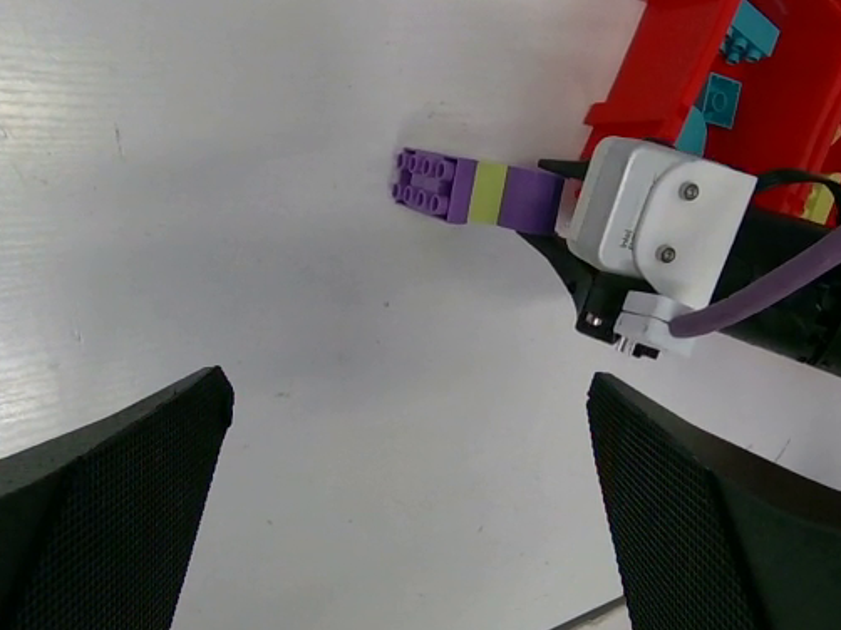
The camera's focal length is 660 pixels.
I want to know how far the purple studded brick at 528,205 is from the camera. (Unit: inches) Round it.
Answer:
12 inches.
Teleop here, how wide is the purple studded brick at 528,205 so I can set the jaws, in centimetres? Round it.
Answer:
3 centimetres.
